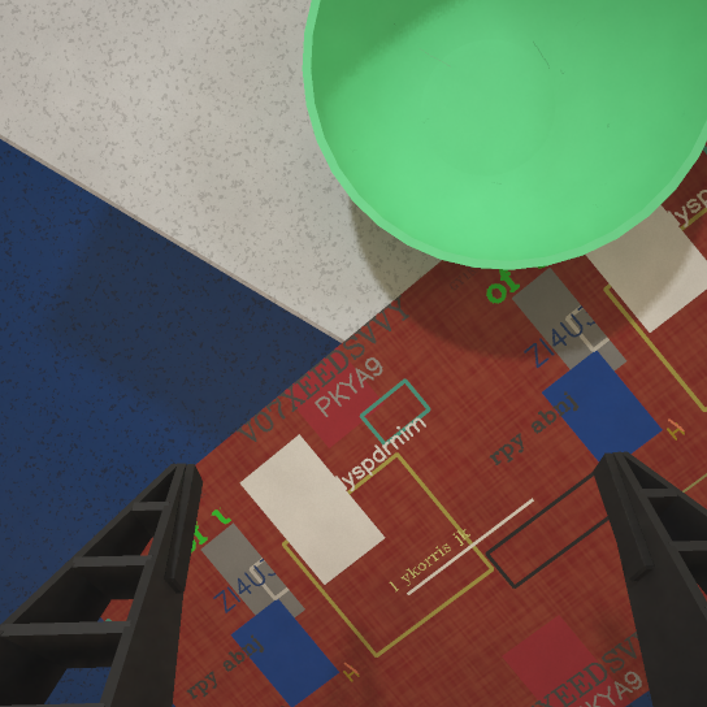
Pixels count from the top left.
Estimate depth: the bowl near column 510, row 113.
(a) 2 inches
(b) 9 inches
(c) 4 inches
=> b
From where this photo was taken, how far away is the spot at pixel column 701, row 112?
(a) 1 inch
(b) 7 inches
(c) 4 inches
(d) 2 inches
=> b
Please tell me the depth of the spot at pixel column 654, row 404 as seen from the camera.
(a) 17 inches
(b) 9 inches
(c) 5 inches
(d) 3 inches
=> b
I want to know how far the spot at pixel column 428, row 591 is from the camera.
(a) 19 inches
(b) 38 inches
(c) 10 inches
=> c
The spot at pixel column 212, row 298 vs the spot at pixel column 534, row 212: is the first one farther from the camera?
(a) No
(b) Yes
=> b
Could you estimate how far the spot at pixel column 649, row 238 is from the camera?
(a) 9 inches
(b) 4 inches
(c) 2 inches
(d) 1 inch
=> a
